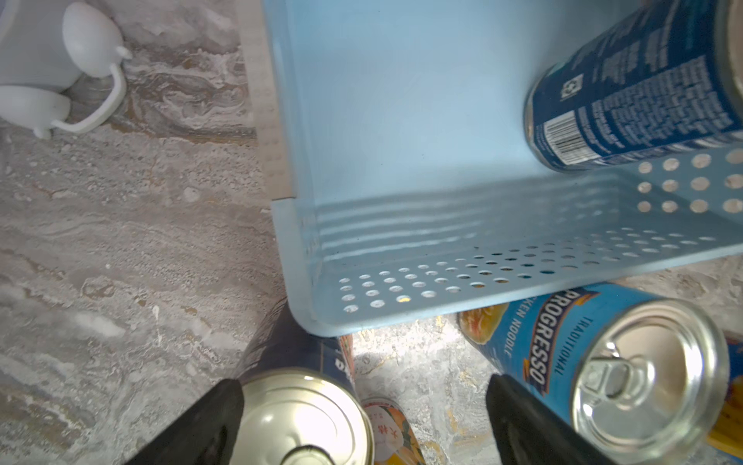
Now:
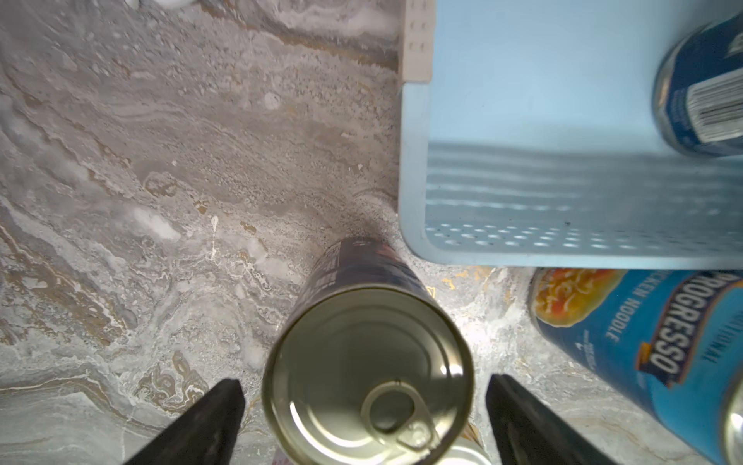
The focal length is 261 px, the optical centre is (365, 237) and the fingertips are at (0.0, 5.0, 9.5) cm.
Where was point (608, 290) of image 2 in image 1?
[502, 311]
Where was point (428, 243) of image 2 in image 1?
[320, 322]
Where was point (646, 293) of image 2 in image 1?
[524, 313]
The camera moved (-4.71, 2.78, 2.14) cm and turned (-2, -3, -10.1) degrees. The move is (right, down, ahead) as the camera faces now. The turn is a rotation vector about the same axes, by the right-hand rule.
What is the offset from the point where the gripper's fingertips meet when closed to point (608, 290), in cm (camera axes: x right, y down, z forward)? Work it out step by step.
Same point in image 1: (502, 311)
Lens distortion: small
Corrected for the turn = (502, 311) rotated by (2, 3, 10.1) degrees = (503, 328)
Disparity in x = 503 - 608 = -105 px
Pixels from centre = 503 - 365 = 138 px
Depth = (focal length · move right - pixels from centre · move ahead) / disparity = (261 · (-4.71) - 138 · 2.14) / (-105) = (-1229.31 - 295.32) / (-105) = -1524.63 / (-105) = 14.5 cm
Right of the camera ≈ 13.6 cm
Down from the camera ≈ 2.7 cm
Offset = (right, down, depth) - fingertips = (13.6, 2.7, 14.5) - (0.0, 5.0, 9.5) = (13.6, -2.3, 5.0) cm
Between the fingers? no
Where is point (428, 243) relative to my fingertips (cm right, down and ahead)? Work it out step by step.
Same point in image 1: (320, 322)
Lens distortion: small
Corrected for the turn = (320, 322) rotated by (2, 3, 10.1) degrees = (321, 304)
Disparity in x = 321 - 428 = -107 px
Pixels from centre = 321 - 365 = -44 px
Depth = (focal length · move right - pixels from centre · move ahead) / disparity = (261 · (-4.71) - (-44) · 2.14) / (-107) = (-1229.31 - (-94.16)) / (-107) = -1135.15 / (-107) = 10.6 cm
Right of the camera = (x - centre x) · depth / focal length = (428 - 365) · 10.6 / 261 = 2.6 cm
Down from the camera = (y - centre y) · depth / focal length = (243 - 237) · 10.6 / 261 = 0.2 cm
Offset = (right, down, depth) - fingertips = (2.6, 0.2, 10.6) - (0.0, 5.0, 9.5) = (2.6, -4.8, 1.1) cm
Between the fingers? no
